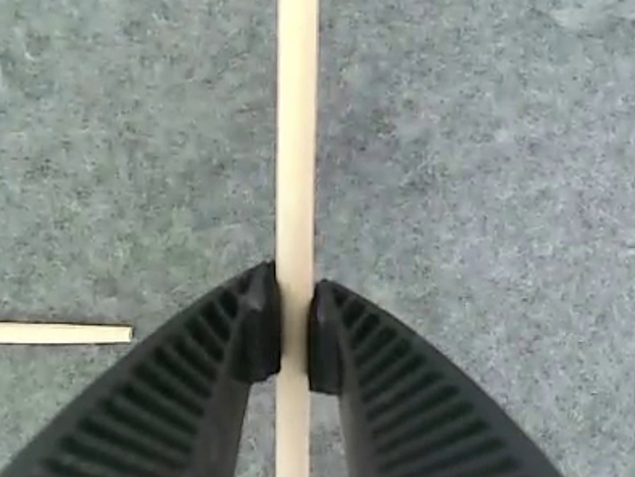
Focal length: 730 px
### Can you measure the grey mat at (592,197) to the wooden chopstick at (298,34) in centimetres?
14.5 centimeters

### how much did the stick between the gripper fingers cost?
can't tell from the photo

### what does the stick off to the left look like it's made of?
wood, or maybe bamboo

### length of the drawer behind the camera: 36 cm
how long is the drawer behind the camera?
the drawer is 36 cm long.

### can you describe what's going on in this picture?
two dark, ridged gripper fingers come in from the bottom and meet around a long pale stick that runs up and down the view. another pale stick pokes in from the left edge. the background is a speckled grey surface that looks like felt or carpet.

